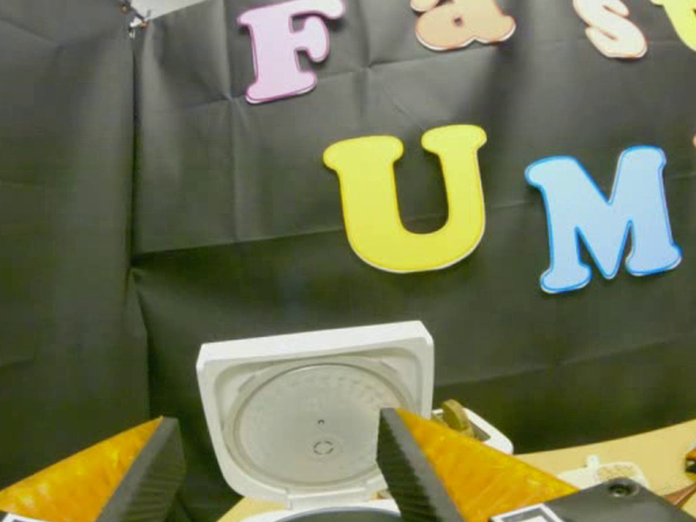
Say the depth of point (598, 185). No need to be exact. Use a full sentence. The distance between the lens and point (598, 185) is 86cm.
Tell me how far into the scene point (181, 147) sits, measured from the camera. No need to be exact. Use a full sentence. The depth of point (181, 147) is 103cm.
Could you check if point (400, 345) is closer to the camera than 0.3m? Nope
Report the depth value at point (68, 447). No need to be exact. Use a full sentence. Point (68, 447) sits 71cm from the camera.
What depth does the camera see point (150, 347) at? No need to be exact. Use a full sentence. The camera sees point (150, 347) at a depth of 103cm.
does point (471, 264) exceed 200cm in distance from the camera Nope
